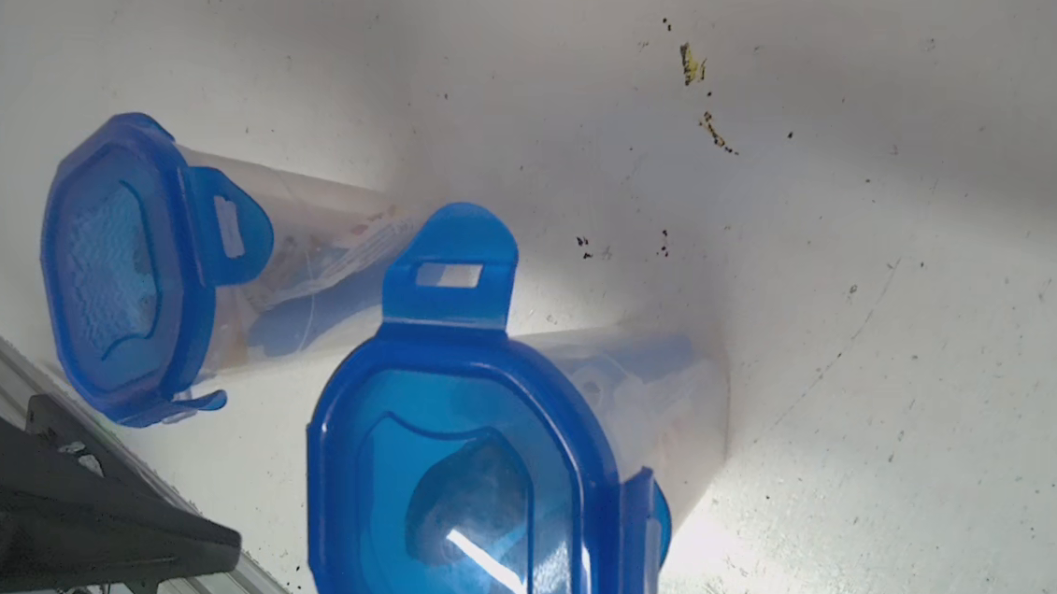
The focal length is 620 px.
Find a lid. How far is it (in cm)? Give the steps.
Pixel: (157, 233)
Edges: (102, 411), (181, 154)
Size in pixels = sqrt((181 - 102)**2 + (411 - 154)**2) = 269 px
Real size ~ 8.1 cm
Depth = focal length * real size / size in pixels = 620 * 8.1 / 269 = 18.7 cm
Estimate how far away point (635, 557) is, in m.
0.122
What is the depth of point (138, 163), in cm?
18.4
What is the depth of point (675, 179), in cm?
24.8
